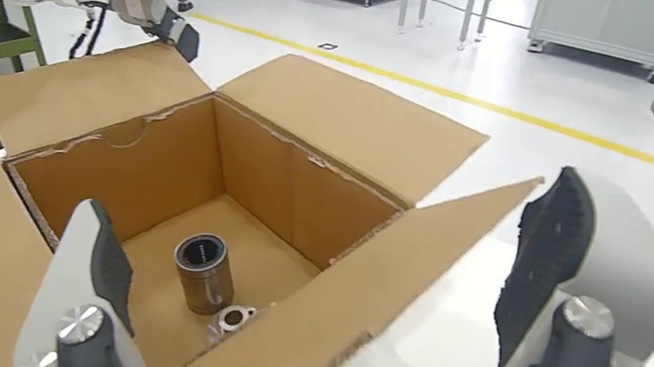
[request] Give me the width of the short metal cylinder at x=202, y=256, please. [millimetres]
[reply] 45 mm
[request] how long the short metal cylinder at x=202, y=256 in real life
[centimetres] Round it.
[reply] 8 cm
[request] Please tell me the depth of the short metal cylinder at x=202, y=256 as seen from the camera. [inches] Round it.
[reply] 17 in
